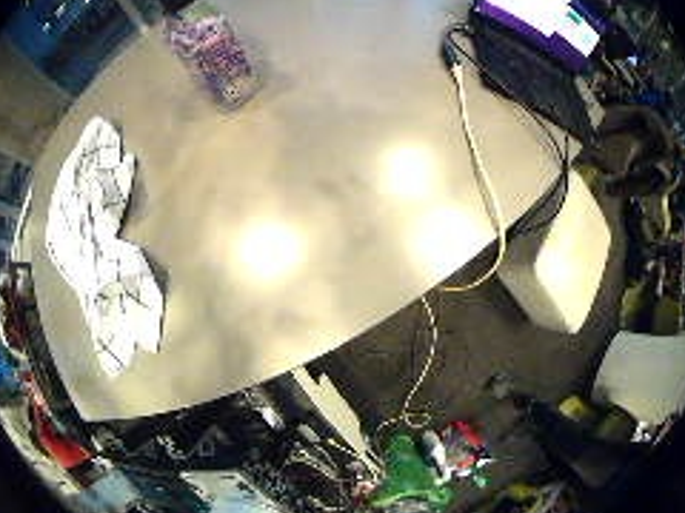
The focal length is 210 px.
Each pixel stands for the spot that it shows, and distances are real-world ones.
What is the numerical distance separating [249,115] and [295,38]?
18.6 centimetres

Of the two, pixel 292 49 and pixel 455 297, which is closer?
pixel 292 49

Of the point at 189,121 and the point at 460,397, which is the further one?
the point at 460,397

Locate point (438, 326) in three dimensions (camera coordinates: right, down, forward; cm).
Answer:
(45.9, 34.5, 97.3)

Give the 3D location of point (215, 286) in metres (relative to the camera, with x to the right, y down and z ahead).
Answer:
(-0.153, 0.040, 0.237)

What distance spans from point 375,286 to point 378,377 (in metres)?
0.90

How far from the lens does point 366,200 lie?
0.24 meters

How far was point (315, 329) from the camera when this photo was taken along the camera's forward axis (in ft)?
0.78

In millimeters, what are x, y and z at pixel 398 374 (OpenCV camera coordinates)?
(264, 570, 949)

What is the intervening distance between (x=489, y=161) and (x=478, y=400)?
4.427 ft

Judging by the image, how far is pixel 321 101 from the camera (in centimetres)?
24.4

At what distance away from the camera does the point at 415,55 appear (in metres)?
0.25

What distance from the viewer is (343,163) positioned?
242 millimetres

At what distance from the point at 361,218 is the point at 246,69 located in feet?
0.80

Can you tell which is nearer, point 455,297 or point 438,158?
point 438,158

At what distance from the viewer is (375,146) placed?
24.3cm

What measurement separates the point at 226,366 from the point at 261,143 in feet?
0.94

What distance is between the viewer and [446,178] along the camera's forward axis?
0.24 m

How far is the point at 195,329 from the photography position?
0.23m

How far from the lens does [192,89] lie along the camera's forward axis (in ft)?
0.79

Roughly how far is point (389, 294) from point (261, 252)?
154 millimetres
